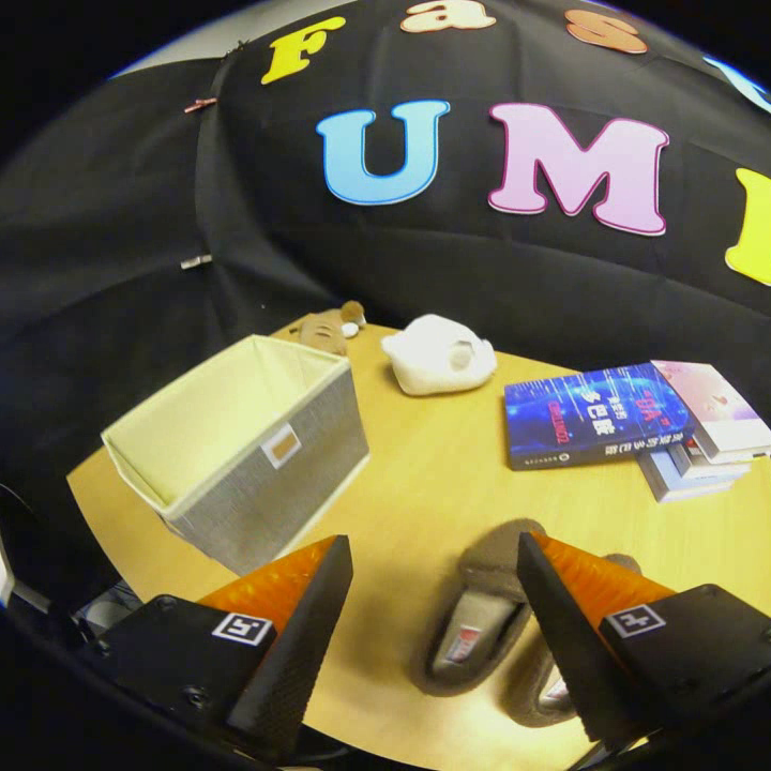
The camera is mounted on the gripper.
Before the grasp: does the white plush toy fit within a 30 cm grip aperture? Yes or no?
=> Yes.
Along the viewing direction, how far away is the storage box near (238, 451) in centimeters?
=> 26.0
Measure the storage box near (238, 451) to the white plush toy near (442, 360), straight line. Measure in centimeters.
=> 35.4
